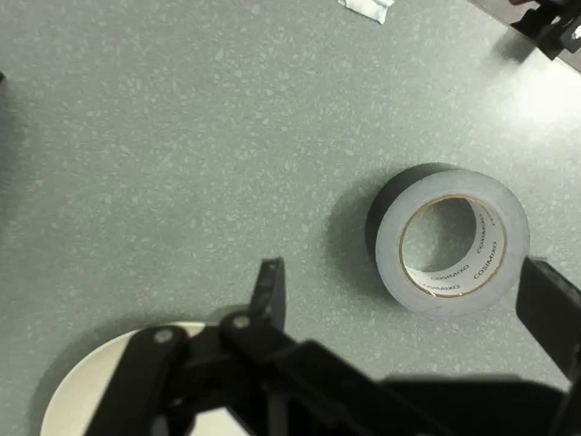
Of the plate seen at (83, 388) and the tape seen at (391, 248), the camera is closer to the tape.
Comparing how far the point at (103, 417) and the point at (459, 114) are from the camera, the farther is the point at (459, 114).
Relative to the camera, the point at (356, 19) sits at a depth of 344 mm.
The distance from the camera to the point at (120, 23) is 350 mm.
From where the picture was taken, the point at (403, 346) is about 404 mm away.
From the viewpoint of this photo, the point at (80, 163) is 373 mm away.
